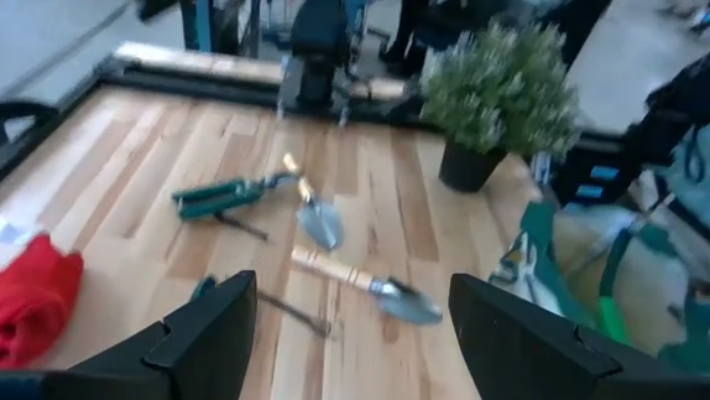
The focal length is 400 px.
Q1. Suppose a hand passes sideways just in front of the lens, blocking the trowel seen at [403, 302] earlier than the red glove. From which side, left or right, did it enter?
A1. right

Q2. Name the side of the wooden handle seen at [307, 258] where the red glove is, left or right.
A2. left

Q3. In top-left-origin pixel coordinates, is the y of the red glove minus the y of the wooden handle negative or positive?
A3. positive

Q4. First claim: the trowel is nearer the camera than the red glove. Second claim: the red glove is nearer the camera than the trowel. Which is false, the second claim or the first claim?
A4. the first claim

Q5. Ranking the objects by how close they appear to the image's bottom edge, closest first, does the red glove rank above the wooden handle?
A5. yes

